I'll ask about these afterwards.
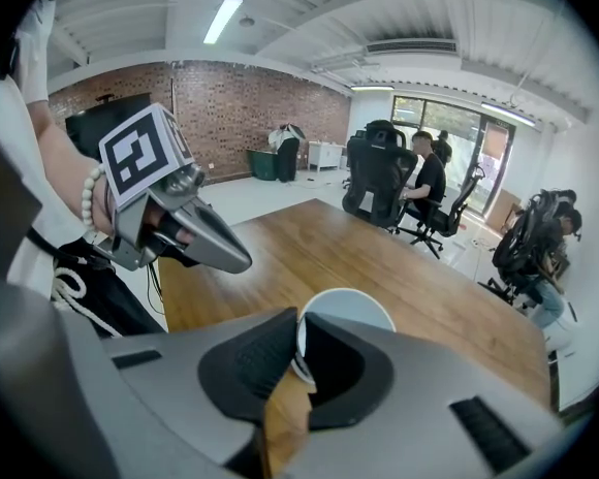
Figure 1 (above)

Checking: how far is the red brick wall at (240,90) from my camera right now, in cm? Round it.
212
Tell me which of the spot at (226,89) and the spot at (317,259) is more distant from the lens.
spot at (226,89)
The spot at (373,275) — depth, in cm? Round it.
33
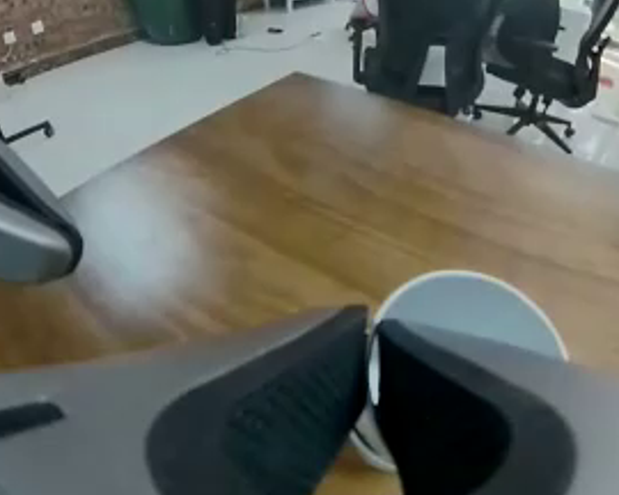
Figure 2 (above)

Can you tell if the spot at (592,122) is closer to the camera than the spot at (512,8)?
no
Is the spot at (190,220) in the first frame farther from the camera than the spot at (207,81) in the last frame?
no
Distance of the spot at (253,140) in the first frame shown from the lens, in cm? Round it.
290
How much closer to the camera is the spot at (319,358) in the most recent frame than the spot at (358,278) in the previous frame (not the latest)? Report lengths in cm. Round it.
23
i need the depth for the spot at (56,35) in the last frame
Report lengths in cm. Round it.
227
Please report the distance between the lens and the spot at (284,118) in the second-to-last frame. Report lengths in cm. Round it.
299
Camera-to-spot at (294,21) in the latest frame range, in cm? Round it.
314
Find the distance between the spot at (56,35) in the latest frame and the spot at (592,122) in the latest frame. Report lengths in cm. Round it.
422
